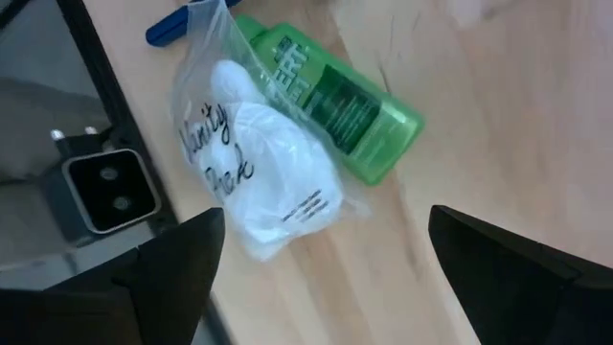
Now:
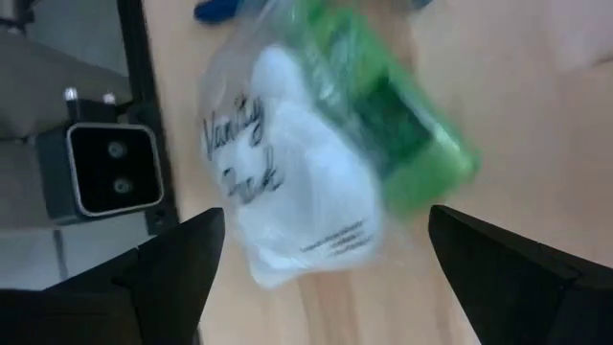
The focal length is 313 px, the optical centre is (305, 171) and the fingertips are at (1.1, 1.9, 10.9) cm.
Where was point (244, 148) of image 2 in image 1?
[217, 148]
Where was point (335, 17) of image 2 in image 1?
[277, 34]
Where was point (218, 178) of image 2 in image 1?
[203, 177]
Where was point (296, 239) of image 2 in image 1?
[275, 213]
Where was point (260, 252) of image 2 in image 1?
[249, 233]
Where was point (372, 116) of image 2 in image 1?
[324, 104]
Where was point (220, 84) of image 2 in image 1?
[186, 97]
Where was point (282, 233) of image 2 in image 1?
[262, 212]
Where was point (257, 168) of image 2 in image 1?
[231, 163]
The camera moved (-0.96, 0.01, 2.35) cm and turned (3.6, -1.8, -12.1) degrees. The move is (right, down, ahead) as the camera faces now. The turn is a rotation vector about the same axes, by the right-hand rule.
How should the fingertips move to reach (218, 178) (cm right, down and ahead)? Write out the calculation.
Match in image 1: (203, 177)
Lens distortion: small
With the camera's turn undone = (203, 177) rotated by (-3.6, 1.8, 12.1) degrees = (213, 176)
Parallax in x = 213 - 218 = -5 px, too small to triangulate
Estimated depth ~ 13.5 cm
Right of the camera = (x - centre x) * depth / focal length = (218 - 305) * 13.5 / 313 = -3.8 cm
Down from the camera = (y - centre y) * depth / focal length = (178 - 171) * 13.5 / 313 = 0.3 cm
Offset = (right, down, depth) - fingertips = (-3.8, 0.3, 13.5) - (1.1, 1.9, 10.9) = (-4.9, -1.6, 2.6) cm
Would the fingertips close on that exact spot? no
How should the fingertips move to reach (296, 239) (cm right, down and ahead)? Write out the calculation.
Match in image 1: (275, 213)
Lens distortion: small
With the camera's turn undone = (275, 213) rotated by (-3.6, 1.8, 12.1) degrees = (274, 227)
Parallax in x = 274 - 296 = -22 px
Pixels from centre = 274 - 305 = -31 px
Depth = (focal length * move right - pixels from centre * move ahead) / parallax = (313 * (-0.96) - (-31) * 2.35) / (-22) = (-300.48 - (-72.85)) / (-22) = -227.63 / (-22) = 10.3 cm
Right of the camera = (x - centre x) * depth / focal length = (296 - 305) * 10.3 / 313 = -0.3 cm
Down from the camera = (y - centre y) * depth / focal length = (239 - 171) * 10.3 / 313 = 2.2 cm
Offset = (right, down, depth) - fingertips = (-0.3, 2.2, 10.3) - (1.1, 1.9, 10.9) = (-1.4, 0.3, -0.6) cm
Would the fingertips close on that exact spot? yes
